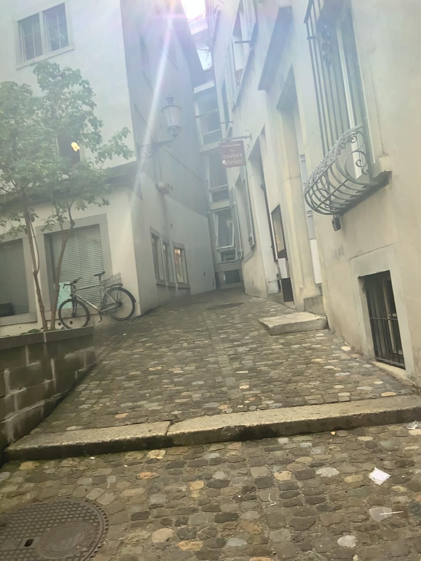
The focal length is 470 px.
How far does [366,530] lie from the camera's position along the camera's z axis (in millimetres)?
2016

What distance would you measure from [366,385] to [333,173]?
5.13ft

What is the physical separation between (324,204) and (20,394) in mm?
2870

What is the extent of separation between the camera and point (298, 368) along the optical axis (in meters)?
4.03

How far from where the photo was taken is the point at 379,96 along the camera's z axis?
3150 mm

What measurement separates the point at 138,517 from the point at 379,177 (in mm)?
2628

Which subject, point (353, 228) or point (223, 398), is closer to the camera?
point (223, 398)

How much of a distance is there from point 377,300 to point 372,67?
184 centimetres

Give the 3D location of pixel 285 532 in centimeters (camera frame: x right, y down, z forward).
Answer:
(33, 113, 206)

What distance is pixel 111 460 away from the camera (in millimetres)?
2826

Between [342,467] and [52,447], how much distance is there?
179 centimetres

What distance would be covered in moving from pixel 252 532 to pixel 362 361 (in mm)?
2307

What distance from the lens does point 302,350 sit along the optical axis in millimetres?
4543

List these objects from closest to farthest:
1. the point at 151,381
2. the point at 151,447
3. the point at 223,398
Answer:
the point at 151,447 → the point at 223,398 → the point at 151,381

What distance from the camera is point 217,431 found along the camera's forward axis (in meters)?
3.03

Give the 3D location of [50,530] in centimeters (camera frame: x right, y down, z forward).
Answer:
(-77, 124, 227)

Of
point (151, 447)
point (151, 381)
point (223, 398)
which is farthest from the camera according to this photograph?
point (151, 381)

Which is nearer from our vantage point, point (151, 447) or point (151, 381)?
point (151, 447)

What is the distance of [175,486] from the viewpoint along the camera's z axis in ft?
8.20

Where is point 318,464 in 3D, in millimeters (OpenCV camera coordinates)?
(589, 1034, 2551)

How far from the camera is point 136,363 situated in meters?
4.69

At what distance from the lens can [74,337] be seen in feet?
14.4
